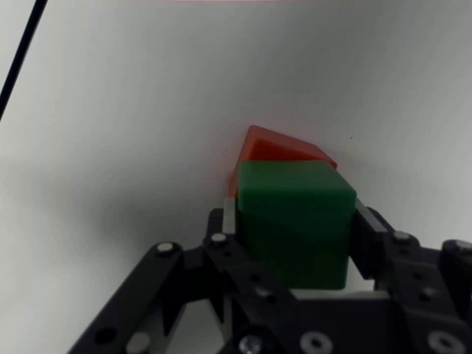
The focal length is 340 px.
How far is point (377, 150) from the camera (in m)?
0.236
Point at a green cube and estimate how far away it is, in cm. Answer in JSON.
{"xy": [297, 182], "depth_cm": 15.2}
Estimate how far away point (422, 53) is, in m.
0.216
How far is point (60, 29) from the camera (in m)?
0.215
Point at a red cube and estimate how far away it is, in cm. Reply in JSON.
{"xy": [277, 146], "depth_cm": 19.5}
